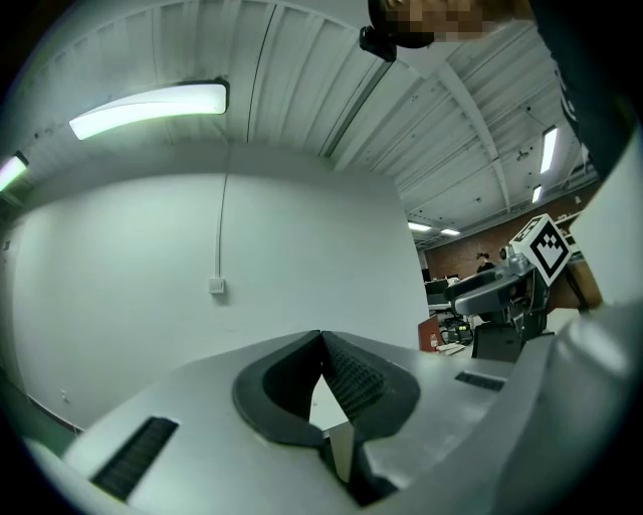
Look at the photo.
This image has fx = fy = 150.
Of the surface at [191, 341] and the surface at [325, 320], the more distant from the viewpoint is the surface at [325, 320].
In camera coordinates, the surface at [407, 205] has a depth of 274 cm.
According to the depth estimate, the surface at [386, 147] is 145 cm from the camera.
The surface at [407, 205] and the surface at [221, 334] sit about 343 cm from each other.
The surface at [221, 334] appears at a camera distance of 76 cm.
